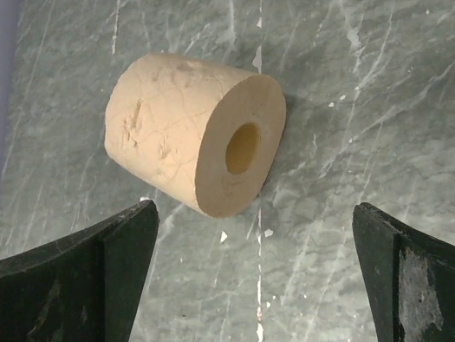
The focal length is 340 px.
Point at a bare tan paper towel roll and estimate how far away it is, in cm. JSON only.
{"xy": [195, 127], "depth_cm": 22.2}
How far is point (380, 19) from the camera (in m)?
0.271
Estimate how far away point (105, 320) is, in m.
0.102
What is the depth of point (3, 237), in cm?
53.2
